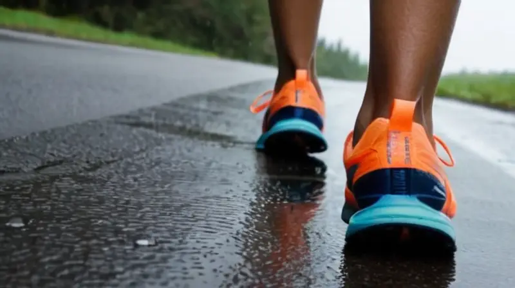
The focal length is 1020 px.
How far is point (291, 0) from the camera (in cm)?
123.2
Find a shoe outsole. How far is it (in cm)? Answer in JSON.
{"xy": [401, 225], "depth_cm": 83.0}
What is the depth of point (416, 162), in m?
0.869
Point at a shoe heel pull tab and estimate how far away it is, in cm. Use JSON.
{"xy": [402, 116], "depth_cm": 89.3}
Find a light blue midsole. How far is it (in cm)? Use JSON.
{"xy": [401, 215], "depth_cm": 82.8}
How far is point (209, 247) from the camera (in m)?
0.809
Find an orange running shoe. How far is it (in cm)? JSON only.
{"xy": [397, 183], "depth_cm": 85.9}
